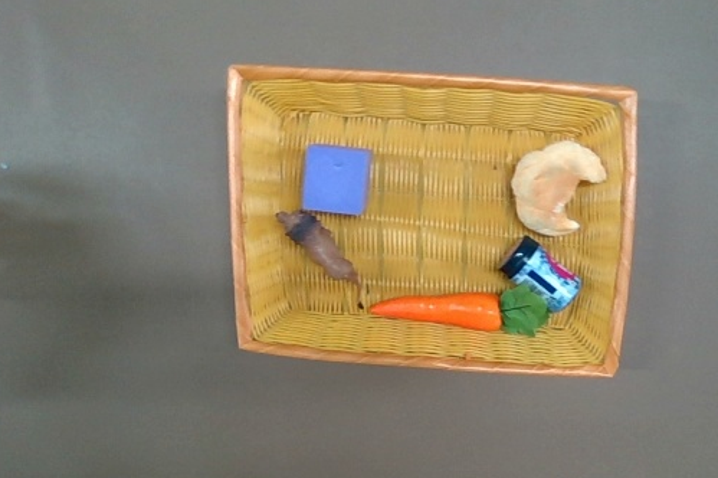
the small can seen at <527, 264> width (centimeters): 3.7
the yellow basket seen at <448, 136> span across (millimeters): 396
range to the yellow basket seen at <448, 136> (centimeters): 59.4
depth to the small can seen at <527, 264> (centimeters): 57.1
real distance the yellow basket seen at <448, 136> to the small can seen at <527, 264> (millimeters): 161
